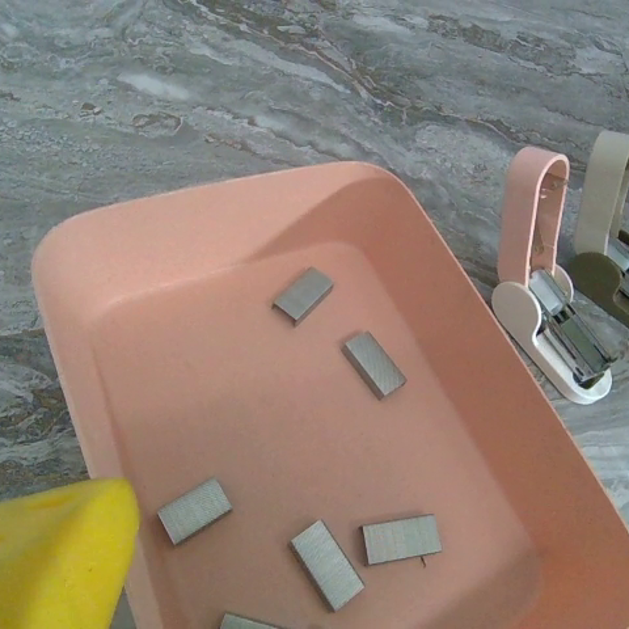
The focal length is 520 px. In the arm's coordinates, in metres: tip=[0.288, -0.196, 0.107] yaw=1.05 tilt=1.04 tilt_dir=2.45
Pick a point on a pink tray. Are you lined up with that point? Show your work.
Pink tray: at (218, 236)
Where the gripper would land, going straight down: (311, 565)
Offset right in the image ≈ -0.047 m
Offset up in the image ≈ 0.108 m
Image right, in the arm's axes = (cos(yaw), sin(yaw)) = (cos(1.05), sin(1.05)) = (0.498, 0.867)
Image up, in the arm's axes = (-sin(yaw), cos(yaw)) = (-0.867, 0.498)
Move = offset right × image right + offset up × image up = -0.047 × (0.498, 0.867) + 0.108 × (-0.867, 0.498) = (-0.117, 0.013) m
Goal = tip + move = (0.288, -0.196) + (-0.117, 0.013) = (0.171, -0.183) m
Distance to move = √((-0.117)² + 0.013²) = 0.118 m
Lined up (within 0.02 m)? 0.118 ≥ 0.02, so no
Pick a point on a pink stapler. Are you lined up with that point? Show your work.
Pink stapler: at (551, 305)
Where the gripper would land, going straight down: (311, 565)
Offset right in the image ≈ 0.096 m
Offset up in the image ≈ 0.107 m
Image right, in the arm's axes = (cos(yaw), sin(yaw)) = (cos(1.05), sin(1.05)) = (0.498, 0.867)
Image up, in the arm's axes = (-sin(yaw), cos(yaw)) = (-0.867, 0.498)
Move = offset right × image right + offset up × image up = 0.096 × (0.498, 0.867) + 0.107 × (-0.867, 0.498) = (-0.045, 0.137) m
Goal = tip + move = (0.288, -0.196) + (-0.045, 0.137) = (0.243, -0.059) m
Distance to move = √((-0.045)² + 0.137²) = 0.144 m
Lined up (within 0.02 m)? 0.144 ≥ 0.02, so no
